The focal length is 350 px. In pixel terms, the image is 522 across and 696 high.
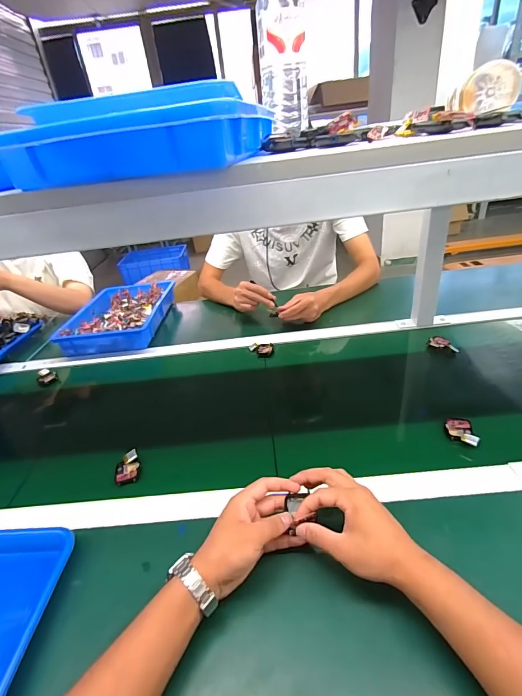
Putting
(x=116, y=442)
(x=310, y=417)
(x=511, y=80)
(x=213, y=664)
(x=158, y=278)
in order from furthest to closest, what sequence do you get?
1. (x=158, y=278)
2. (x=116, y=442)
3. (x=310, y=417)
4. (x=511, y=80)
5. (x=213, y=664)

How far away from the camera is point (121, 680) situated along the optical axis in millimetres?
294

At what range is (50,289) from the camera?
1011mm

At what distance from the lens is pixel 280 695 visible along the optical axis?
12.76 inches

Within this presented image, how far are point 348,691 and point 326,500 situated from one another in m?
0.15

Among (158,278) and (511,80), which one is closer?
(511,80)

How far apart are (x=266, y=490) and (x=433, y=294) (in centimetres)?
58.7

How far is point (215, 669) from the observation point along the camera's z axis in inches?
13.39

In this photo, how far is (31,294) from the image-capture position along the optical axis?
3.162 feet

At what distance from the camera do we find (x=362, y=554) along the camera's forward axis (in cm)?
35.0

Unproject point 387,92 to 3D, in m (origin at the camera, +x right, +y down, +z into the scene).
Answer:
(0.786, -1.585, 2.135)

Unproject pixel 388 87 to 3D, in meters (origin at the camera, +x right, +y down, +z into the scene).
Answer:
(0.783, -1.603, 2.117)

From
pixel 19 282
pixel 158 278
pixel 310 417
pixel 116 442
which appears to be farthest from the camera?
pixel 158 278

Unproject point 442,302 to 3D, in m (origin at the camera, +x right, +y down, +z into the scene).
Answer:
(1.287, -0.329, 2.491)

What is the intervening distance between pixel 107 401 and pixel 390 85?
2.40m

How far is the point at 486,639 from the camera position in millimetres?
288

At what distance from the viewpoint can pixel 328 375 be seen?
1232 mm

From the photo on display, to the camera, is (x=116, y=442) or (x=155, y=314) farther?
(x=116, y=442)

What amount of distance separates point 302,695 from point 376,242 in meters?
2.80

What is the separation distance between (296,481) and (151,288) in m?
0.85

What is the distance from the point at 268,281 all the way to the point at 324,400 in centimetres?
45.7

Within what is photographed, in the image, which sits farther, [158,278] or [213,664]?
[158,278]

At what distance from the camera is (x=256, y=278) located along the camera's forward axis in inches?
45.31
